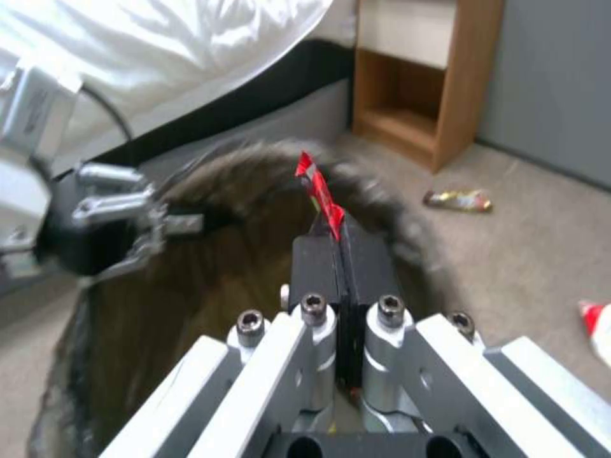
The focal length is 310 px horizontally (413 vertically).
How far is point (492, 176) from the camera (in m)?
1.078
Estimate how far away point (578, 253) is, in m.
0.807
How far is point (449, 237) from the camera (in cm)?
89.2
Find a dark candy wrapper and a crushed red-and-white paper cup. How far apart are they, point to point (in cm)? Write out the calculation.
Dark candy wrapper: pixel (463, 201), depth ≈ 96.3 cm
Crushed red-and-white paper cup: pixel (595, 313), depth ≈ 65.0 cm
Offset in the image plane ≈ 23.3 cm
Depth offset = 96.3 - 65.0 = 31.3 cm
Straight-line distance = √(offset in the image plane² + depth offset²) = √(23.3² + 31.3²) = 39.0 cm
